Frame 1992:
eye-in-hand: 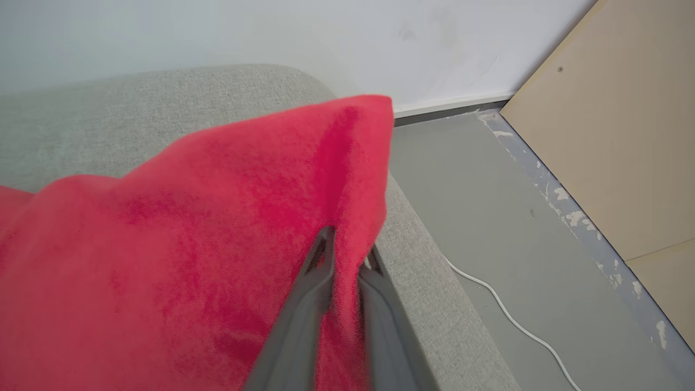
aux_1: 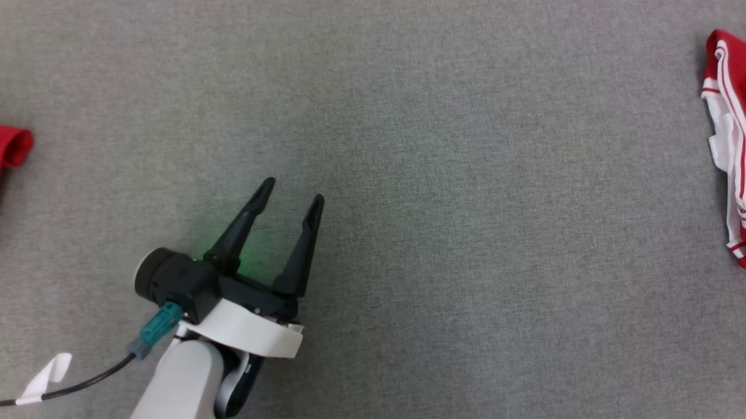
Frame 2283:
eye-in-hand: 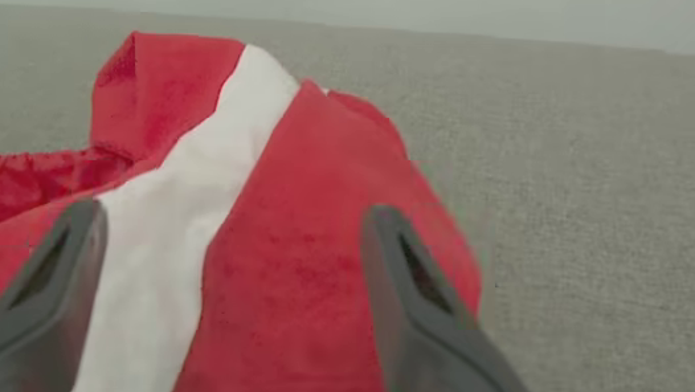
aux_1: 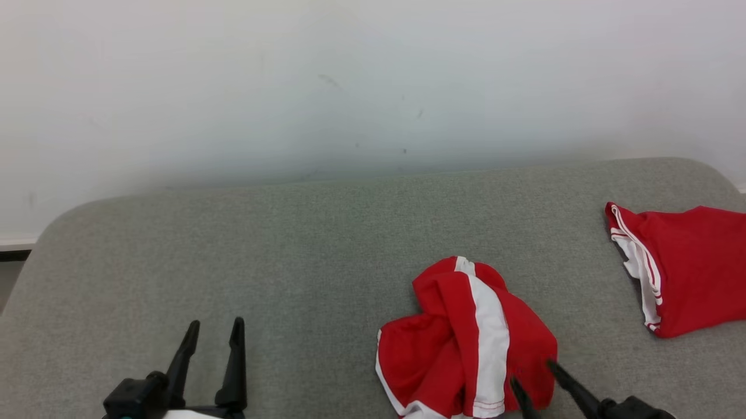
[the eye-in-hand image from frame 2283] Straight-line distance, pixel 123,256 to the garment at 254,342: 36 mm.
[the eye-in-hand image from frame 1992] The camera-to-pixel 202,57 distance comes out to 389 mm.
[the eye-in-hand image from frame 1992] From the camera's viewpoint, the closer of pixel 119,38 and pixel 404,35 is pixel 119,38.
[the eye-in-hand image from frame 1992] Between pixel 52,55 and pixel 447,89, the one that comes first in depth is pixel 52,55.
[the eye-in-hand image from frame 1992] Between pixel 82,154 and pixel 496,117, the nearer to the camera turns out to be pixel 82,154.
